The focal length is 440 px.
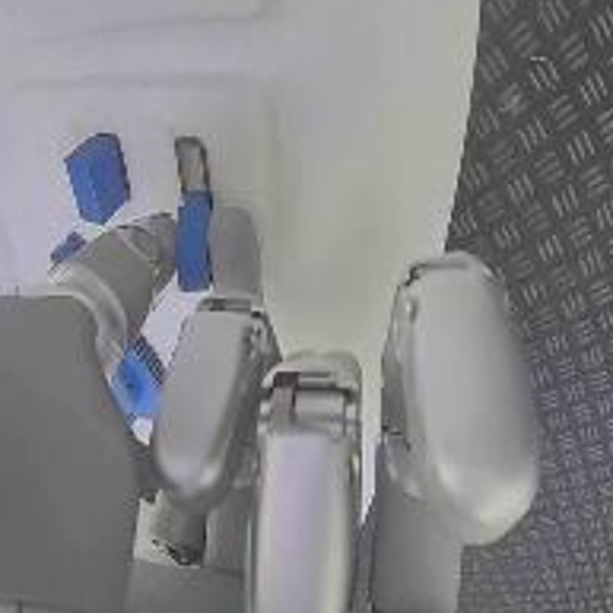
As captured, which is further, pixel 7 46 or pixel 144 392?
pixel 144 392

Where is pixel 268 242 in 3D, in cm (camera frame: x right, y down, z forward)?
(-1.2, -1.6, 14.1)

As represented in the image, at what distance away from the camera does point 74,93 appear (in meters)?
0.133

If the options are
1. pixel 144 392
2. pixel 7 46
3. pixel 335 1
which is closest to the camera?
pixel 335 1

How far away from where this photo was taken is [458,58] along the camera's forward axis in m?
0.097

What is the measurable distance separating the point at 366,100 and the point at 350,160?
15mm

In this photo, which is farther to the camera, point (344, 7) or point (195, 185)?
point (195, 185)

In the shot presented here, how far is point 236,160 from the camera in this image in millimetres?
126

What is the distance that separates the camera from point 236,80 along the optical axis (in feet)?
0.370

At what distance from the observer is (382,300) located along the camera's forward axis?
5.48 inches

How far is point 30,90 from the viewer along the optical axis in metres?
0.140

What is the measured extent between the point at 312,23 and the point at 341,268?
0.059 meters

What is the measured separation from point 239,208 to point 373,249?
41 millimetres

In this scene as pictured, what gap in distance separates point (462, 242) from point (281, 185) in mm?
54

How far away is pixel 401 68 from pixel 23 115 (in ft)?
0.492

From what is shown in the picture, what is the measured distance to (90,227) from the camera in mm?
176

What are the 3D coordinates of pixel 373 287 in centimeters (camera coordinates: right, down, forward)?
(2.1, -0.5, 13.8)

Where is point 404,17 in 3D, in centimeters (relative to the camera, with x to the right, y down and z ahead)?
(2.6, -5.1, 9.4)

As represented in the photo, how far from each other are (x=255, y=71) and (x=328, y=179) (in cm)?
3.1

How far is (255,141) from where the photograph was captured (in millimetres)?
121

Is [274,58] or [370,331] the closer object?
[274,58]

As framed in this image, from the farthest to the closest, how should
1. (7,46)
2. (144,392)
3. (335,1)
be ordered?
1. (144,392)
2. (7,46)
3. (335,1)

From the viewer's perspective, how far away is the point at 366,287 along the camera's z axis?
139 millimetres
